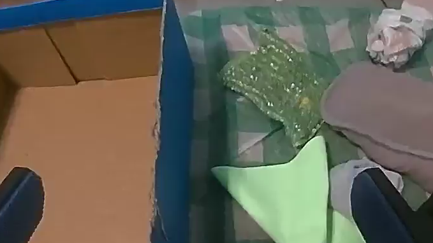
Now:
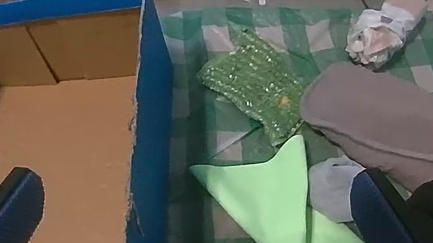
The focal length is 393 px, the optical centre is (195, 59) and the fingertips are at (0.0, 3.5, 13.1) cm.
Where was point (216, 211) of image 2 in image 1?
[237, 212]
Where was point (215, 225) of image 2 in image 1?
[237, 227]
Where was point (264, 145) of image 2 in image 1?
[285, 146]
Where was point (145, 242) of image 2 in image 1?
out of view
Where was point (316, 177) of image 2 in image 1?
[337, 178]
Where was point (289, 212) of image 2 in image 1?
[309, 213]
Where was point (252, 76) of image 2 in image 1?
[273, 76]
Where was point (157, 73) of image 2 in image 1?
[179, 76]
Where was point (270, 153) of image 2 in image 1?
[290, 154]
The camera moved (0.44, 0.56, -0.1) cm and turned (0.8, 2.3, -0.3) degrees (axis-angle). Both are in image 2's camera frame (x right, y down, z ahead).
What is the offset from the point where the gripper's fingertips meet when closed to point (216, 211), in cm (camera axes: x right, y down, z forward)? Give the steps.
Same point in image 1: (237, 212)
Lens distortion: too large to triangulate
Depth ≈ 28.4 cm
Right of the camera ≈ 1.6 cm
Down from the camera ≈ 11.6 cm
From the fingertips = (right, down, depth) − fingertips = (1.6, 11.6, 28.4) − (0.0, 3.5, 13.1) = (1.6, 8.1, 15.3) cm
Would closing now pinch that exact spot? no
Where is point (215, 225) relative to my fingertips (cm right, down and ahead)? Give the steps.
Same point in image 1: (237, 227)
Lens distortion: too large to triangulate
Depth ≈ 27.6 cm
Right of the camera ≈ 1.6 cm
Down from the camera ≈ 12.5 cm
From the fingertips = (right, down, depth) − fingertips = (1.6, 12.5, 27.6) − (0.0, 3.5, 13.1) = (1.6, 9.0, 14.5) cm
Would closing now pinch that exact spot? no
